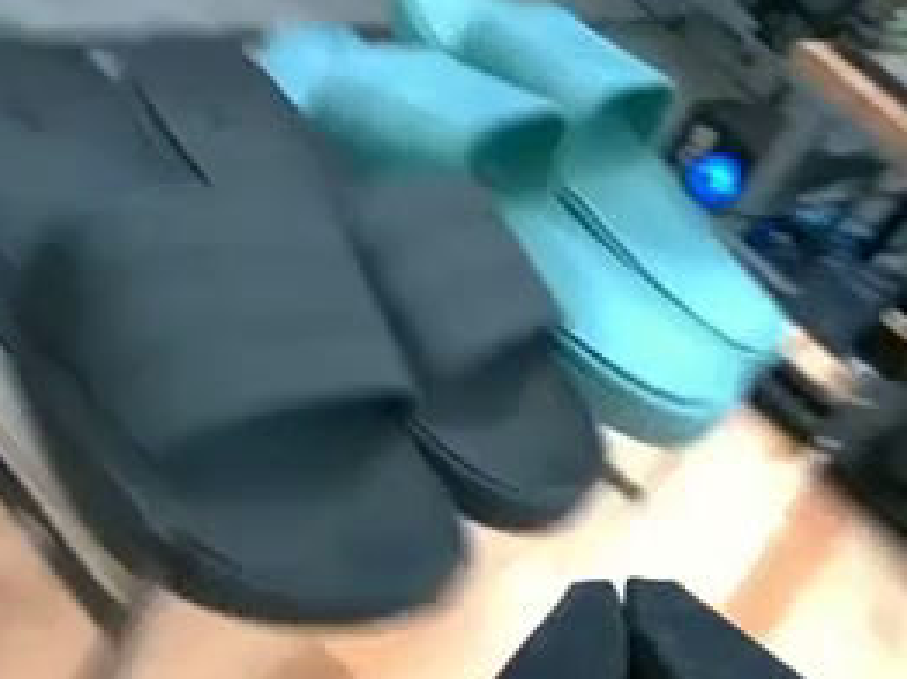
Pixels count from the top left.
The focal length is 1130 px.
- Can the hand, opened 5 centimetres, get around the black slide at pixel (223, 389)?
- No
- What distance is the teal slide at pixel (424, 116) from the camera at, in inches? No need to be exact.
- Approximately 17 inches
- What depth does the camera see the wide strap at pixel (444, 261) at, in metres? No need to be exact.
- Approximately 0.37 metres
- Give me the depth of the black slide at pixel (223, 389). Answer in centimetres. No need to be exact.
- Approximately 29 centimetres
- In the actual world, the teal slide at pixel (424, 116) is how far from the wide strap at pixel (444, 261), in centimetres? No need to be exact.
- Approximately 9 centimetres
